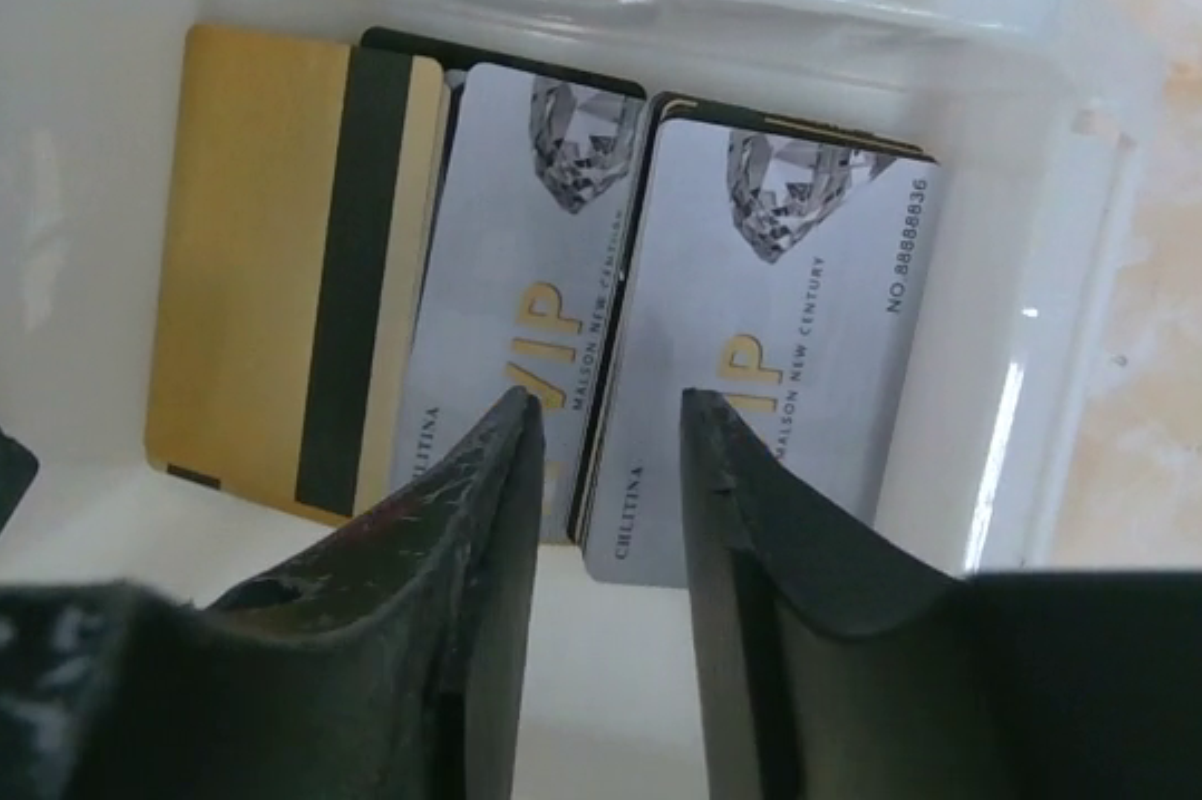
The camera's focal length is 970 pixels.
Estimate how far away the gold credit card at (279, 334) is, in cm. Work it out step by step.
Actual size ≈ 8.7 cm
Edge pixels: (256, 500), (321, 44)
Size in the image = √((321 − 256)² + (500 − 44)²) = 461 px
Depth = focal length × actual size ÷ size in the image = 970 × 8.7 ÷ 461 = 18.3 cm
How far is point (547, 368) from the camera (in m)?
0.18
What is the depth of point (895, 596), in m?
0.07
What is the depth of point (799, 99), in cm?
18.5
